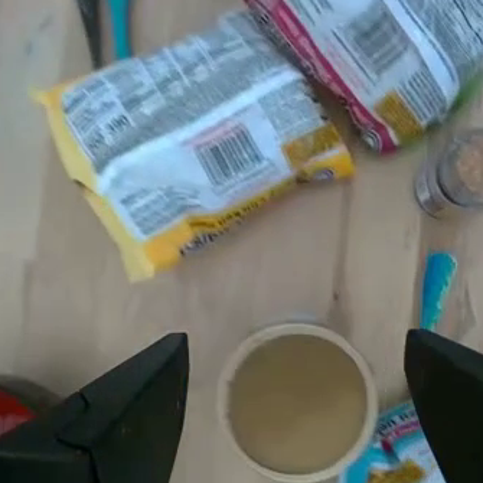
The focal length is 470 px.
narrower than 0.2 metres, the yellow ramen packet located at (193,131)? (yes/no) Yes
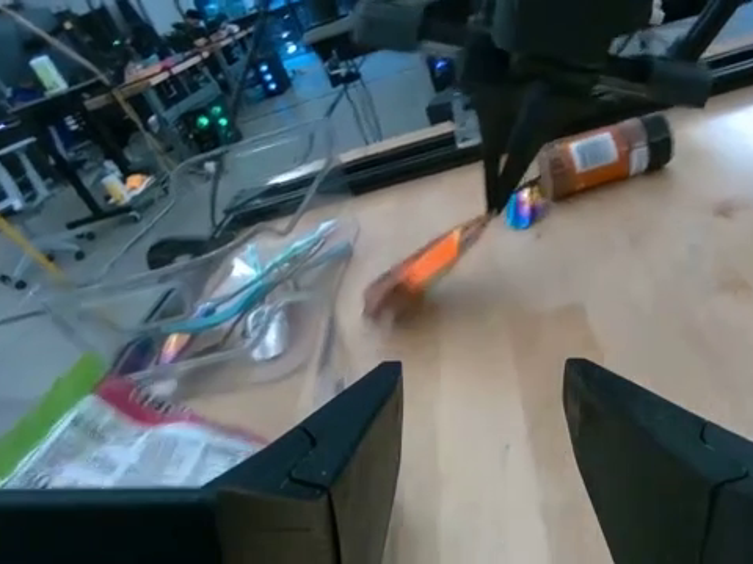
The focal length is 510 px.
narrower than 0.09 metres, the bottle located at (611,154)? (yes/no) Yes
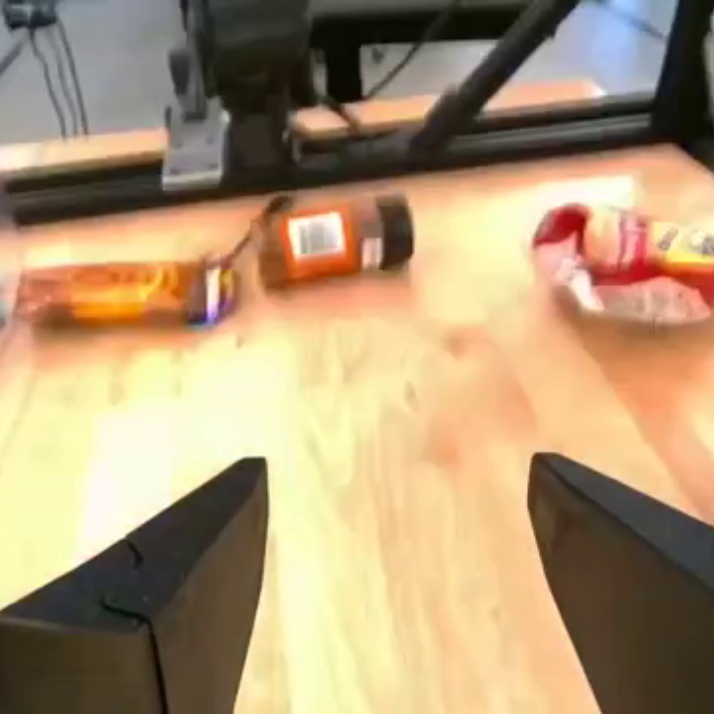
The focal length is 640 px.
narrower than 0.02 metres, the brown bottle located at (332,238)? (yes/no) No
